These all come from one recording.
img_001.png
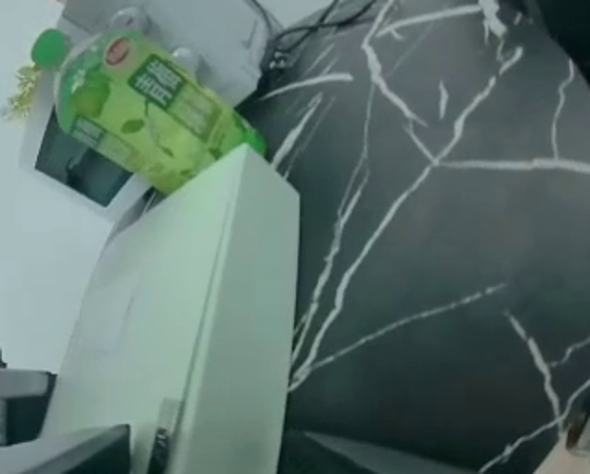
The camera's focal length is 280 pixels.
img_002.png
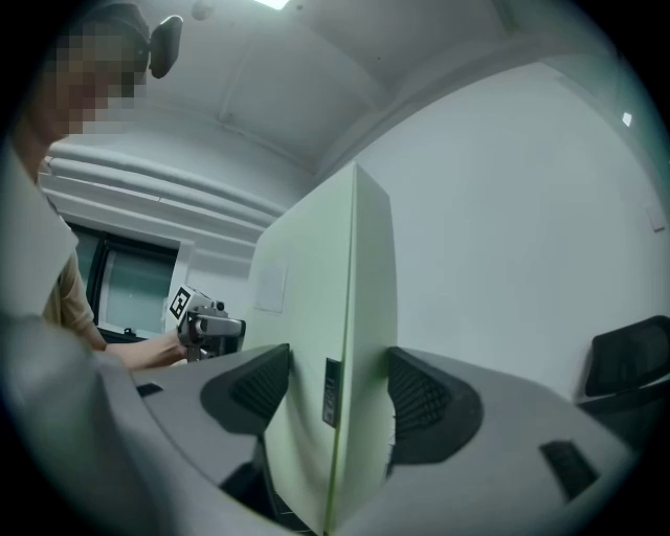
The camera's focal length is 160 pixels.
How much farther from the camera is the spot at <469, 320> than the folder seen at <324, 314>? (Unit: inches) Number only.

13.6

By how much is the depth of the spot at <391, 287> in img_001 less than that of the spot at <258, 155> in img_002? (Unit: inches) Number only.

55.3

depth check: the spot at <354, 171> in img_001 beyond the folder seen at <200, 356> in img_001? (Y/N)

Y.

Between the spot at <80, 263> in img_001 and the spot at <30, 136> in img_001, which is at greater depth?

spot at <80, 263> in img_001

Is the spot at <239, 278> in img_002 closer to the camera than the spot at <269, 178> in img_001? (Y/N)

N.

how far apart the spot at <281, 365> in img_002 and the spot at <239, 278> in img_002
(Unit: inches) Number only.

58.0

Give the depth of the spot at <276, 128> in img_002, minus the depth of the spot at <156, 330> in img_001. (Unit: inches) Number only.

53.2

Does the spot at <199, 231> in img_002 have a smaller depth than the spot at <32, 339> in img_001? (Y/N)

N.

